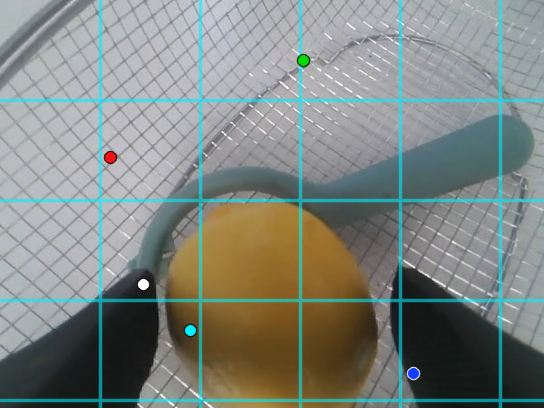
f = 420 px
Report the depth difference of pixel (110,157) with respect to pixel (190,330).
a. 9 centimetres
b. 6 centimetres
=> b
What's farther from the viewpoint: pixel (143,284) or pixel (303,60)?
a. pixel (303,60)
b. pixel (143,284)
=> a
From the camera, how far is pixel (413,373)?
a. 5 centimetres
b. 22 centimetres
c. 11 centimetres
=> c
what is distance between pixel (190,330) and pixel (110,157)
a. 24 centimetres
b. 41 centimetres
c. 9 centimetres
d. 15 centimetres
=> c
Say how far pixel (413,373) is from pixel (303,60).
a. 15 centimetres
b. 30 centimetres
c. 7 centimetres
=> a
